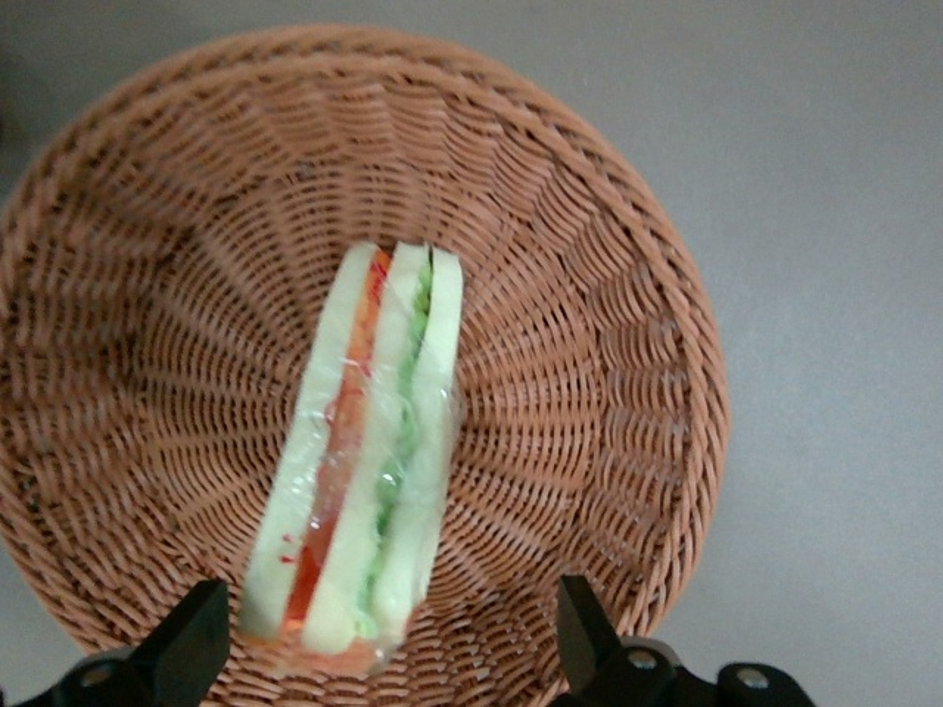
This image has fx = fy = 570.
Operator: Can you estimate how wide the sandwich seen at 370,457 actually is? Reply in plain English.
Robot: It's about 5.2 cm across.
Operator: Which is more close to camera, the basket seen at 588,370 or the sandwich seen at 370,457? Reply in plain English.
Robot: Pretty sure it's the sandwich.
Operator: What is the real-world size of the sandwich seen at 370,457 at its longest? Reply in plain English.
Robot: It measures roughly 15.2 cm.
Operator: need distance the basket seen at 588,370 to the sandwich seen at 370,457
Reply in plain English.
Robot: ~11.6 cm
